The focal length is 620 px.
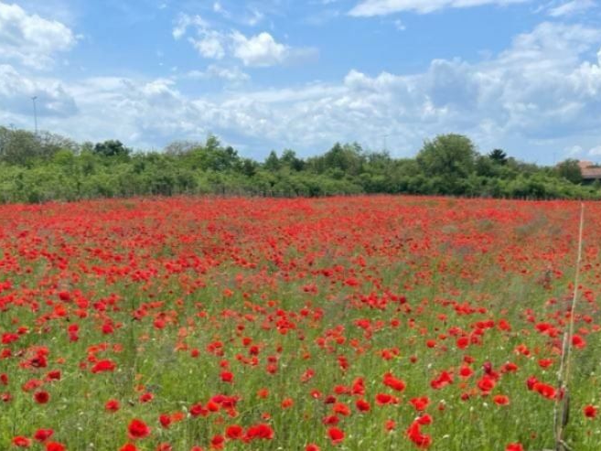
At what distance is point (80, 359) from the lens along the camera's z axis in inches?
149

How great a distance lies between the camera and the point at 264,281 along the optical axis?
6525mm

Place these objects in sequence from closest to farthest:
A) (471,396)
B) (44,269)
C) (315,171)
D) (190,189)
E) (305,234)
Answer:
(471,396)
(44,269)
(305,234)
(190,189)
(315,171)

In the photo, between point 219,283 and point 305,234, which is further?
point 305,234

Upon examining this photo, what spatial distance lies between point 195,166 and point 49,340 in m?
34.7

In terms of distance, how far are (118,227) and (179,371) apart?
754 cm

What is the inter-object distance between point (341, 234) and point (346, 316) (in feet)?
19.1

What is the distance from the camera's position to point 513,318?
19.1ft

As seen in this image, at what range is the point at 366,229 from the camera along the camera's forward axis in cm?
1269

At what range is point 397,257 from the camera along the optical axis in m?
8.95

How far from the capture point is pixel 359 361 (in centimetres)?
409

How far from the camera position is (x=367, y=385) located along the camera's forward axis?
3.74m

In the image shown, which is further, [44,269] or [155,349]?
[44,269]

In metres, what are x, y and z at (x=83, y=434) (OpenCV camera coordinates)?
(-0.98, 0.95, 2.75)

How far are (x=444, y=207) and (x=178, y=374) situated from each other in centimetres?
1823

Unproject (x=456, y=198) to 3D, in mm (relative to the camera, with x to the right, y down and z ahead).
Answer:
(7390, -1301, 30088)

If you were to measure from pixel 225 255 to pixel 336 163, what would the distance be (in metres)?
41.7

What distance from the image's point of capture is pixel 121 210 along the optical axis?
51.3 feet

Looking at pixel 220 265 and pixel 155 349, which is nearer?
pixel 155 349

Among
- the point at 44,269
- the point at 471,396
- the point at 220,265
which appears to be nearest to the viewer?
the point at 471,396

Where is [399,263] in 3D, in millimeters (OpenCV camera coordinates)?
(1263, 493, 8098)

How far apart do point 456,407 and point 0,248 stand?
19.7 ft

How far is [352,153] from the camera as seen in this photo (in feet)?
190
